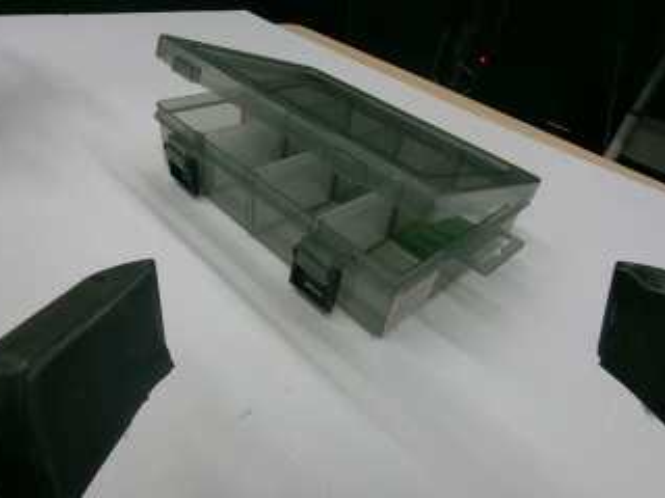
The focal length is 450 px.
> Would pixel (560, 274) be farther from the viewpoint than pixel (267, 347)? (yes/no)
yes
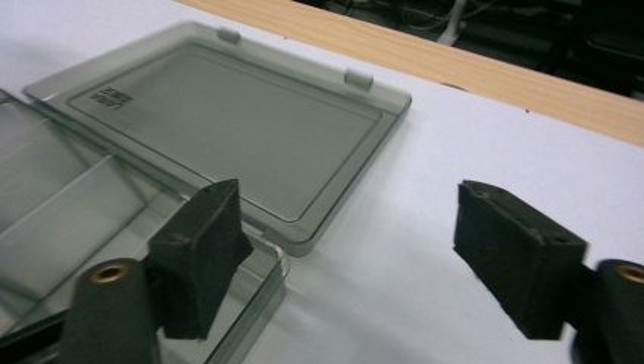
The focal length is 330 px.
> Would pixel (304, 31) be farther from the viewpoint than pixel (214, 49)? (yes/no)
yes
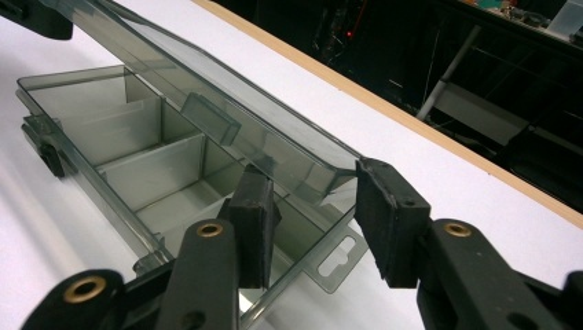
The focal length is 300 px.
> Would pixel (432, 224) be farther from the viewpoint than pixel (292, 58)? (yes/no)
no
